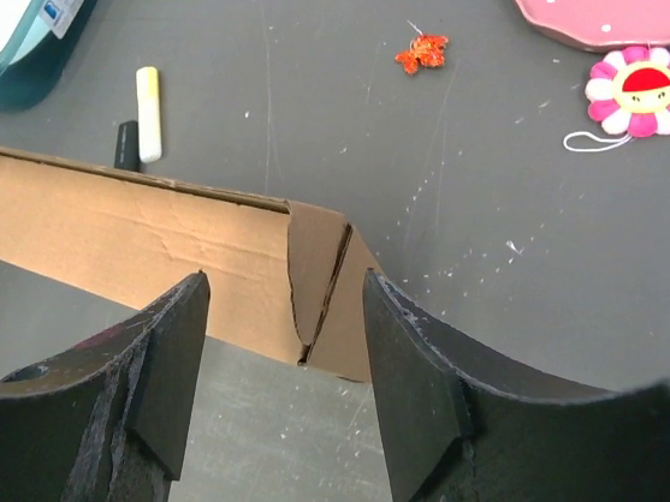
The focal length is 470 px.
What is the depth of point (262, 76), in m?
0.481
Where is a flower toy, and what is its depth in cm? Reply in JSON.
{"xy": [635, 84], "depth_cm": 33.5}
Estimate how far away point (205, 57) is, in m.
0.519
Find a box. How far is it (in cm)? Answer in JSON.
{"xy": [117, 234], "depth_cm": 23.2}
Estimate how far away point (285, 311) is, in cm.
18.8
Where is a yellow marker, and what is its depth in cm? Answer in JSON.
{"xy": [148, 99], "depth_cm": 50.4}
